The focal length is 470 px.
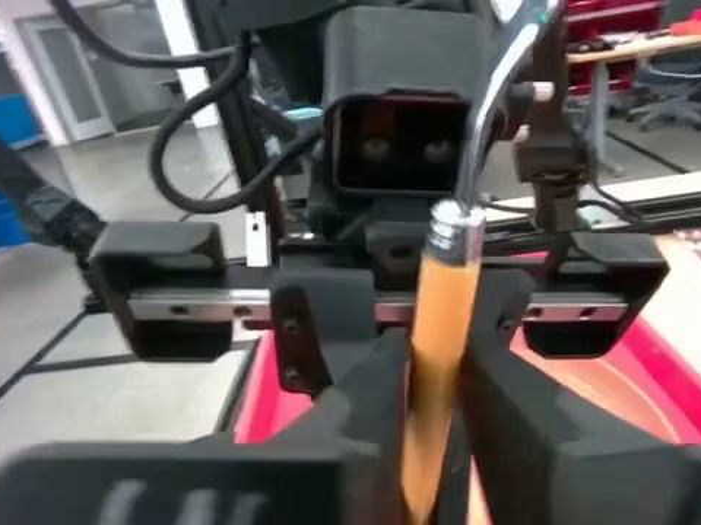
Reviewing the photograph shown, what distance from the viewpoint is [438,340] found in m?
0.09

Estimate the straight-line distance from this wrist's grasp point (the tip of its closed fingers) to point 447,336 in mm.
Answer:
20

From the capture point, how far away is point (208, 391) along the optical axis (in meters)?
1.79

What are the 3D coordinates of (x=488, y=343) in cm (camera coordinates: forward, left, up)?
(9.3, -2.8, -1.6)

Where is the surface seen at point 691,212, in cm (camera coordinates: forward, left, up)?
(53.9, -41.2, 6.1)

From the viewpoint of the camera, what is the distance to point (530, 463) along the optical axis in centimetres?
6.2

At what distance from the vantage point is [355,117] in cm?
13.0

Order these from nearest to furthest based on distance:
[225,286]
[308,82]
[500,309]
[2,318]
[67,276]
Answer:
[500,309] → [225,286] → [308,82] → [2,318] → [67,276]

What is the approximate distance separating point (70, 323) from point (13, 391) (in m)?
0.51

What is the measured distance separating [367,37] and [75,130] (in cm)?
559.6

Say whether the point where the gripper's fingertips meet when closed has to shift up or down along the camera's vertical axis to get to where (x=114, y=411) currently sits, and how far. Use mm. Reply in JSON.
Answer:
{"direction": "down", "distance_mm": 536}

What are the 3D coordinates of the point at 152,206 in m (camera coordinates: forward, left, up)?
(3.744, 1.514, 0.433)

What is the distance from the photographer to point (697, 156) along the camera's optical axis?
8.855 feet

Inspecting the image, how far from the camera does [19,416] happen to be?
1.90m

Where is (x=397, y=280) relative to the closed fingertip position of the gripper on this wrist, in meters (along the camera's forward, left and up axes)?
(0.039, 0.003, 0.013)

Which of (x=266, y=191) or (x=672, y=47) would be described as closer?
(x=266, y=191)

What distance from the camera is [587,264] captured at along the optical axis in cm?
15.6

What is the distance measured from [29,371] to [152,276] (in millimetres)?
2492

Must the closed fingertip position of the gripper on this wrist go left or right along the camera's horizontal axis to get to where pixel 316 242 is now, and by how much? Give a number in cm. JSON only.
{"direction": "left", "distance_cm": 2.9}

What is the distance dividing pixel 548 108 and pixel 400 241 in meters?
0.43

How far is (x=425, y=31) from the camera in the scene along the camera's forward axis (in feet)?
0.41

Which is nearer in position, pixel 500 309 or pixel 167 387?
pixel 500 309

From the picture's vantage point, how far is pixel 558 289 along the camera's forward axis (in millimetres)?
156

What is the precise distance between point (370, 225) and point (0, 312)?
3370mm

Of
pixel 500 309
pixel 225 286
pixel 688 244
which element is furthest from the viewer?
pixel 688 244

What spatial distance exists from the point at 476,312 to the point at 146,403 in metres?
1.92

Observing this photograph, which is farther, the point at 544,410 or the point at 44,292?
the point at 44,292
